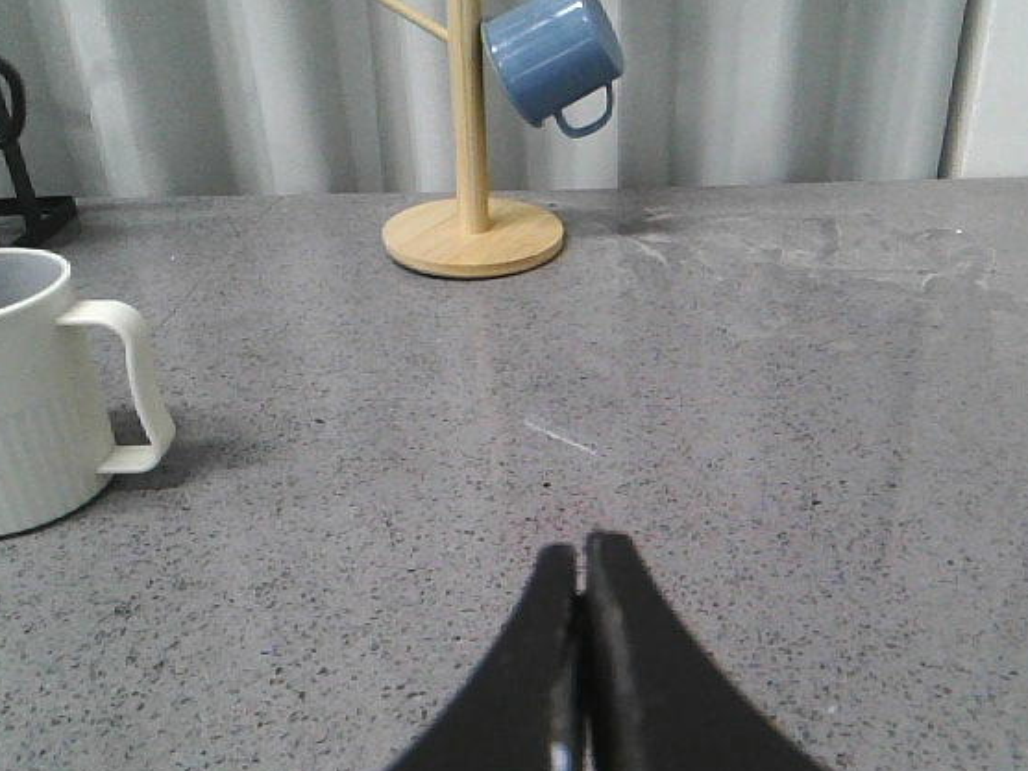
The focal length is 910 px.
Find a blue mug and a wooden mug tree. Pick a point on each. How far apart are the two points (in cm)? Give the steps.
Blue mug: at (557, 54), depth ≈ 54.0 cm
Wooden mug tree: at (470, 141), depth ≈ 59.9 cm
Offset in the image plane ≈ 6.9 cm
Depth offset = 59.9 - 54.0 = 5.9 cm
Straight-line distance = √(offset in the image plane² + depth offset²) = √(6.9² + 5.9²) = 9.1 cm
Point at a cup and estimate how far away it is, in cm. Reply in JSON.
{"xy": [36, 394], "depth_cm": 35.2}
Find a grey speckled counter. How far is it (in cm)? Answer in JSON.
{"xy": [825, 457], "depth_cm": 40.9}
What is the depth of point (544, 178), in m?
0.777
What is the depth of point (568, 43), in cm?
53.9
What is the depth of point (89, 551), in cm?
36.0
